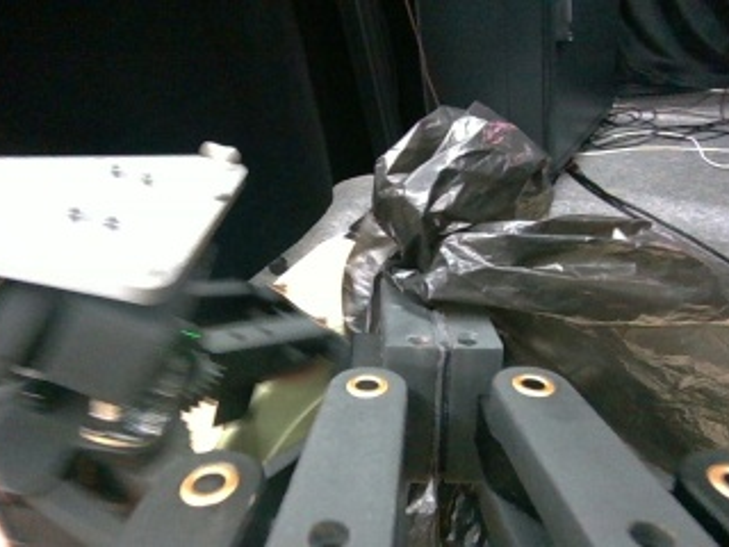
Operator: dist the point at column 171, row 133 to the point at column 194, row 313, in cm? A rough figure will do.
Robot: 116 centimetres
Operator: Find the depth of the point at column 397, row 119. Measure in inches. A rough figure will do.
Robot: 65 inches
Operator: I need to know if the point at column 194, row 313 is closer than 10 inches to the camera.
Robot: yes
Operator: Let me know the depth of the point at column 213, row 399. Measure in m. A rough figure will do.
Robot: 0.16 metres
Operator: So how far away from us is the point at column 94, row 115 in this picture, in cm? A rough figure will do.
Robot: 104 centimetres
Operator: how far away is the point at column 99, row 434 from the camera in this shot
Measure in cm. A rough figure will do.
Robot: 13 centimetres
